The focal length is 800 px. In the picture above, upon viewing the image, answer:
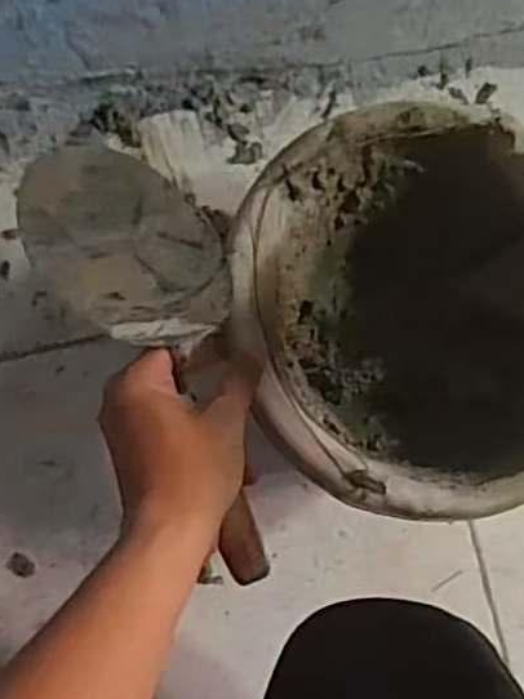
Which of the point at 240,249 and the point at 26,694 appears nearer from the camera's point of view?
the point at 26,694

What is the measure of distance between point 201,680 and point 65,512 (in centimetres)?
16.9

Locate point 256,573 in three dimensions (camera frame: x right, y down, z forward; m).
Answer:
(-0.003, 0.126, 0.434)

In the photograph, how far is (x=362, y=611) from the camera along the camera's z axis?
1.338ft

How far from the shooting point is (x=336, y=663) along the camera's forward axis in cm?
40.4

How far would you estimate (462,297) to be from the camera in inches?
23.77

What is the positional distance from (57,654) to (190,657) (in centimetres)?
32.3

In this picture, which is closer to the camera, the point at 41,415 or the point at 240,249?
the point at 240,249

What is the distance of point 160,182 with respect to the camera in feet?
1.739

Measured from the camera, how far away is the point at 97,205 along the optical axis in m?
0.505

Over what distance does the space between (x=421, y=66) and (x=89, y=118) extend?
0.890 ft

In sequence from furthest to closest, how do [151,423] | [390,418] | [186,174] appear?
1. [186,174]
2. [390,418]
3. [151,423]

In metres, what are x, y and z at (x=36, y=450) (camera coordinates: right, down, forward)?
(-0.172, 0.082, 0.634)

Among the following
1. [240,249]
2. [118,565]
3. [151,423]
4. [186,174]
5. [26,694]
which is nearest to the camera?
[26,694]

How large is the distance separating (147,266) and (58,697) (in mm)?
255

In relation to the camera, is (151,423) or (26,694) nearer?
(26,694)

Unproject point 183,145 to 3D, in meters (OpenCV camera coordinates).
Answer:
(-0.058, -0.157, 0.672)

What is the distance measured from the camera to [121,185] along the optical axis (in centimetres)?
52.2

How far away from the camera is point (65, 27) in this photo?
57.4 centimetres

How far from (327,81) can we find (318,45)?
0.038m

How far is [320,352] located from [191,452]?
0.248m

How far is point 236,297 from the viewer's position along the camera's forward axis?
484 millimetres

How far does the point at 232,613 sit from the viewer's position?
61.9 centimetres
